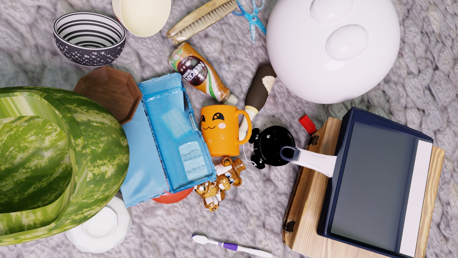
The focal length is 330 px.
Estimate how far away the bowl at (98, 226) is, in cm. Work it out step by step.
Endpoints: (76, 247), (129, 209)
Real size ≈ 11.5 cm
Size in the image = √((129 - 76)² + (247 - 209)²) = 65 px
Distance from the camera = focal length × real size / size in the image = 330 × 11.5 / 65 = 58.4 cm
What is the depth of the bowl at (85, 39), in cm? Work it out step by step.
Endpoints: (53, 36), (125, 36)
Real size ≈ 13.3 cm
Size in the image = 125 - 53 = 72 px
Distance from the camera = focal length × real size / size in the image = 330 × 13.3 / 72 = 61.0 cm
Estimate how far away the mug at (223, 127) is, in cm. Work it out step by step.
Endpoints: (200, 128), (252, 128)
Real size ≈ 10.3 cm
Size in the image = 252 - 200 = 52 px
Distance from the camera = focal length × real size / size in the image = 330 × 10.3 / 52 = 65.4 cm
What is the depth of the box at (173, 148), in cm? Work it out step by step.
Endpoints: (140, 82), (174, 192)
Real size ≈ 21.7 cm
Size in the image = √((174 - 140)² + (192 - 82)²) = 115 px
Distance from the camera = focal length × real size / size in the image = 330 × 21.7 / 115 = 62.3 cm
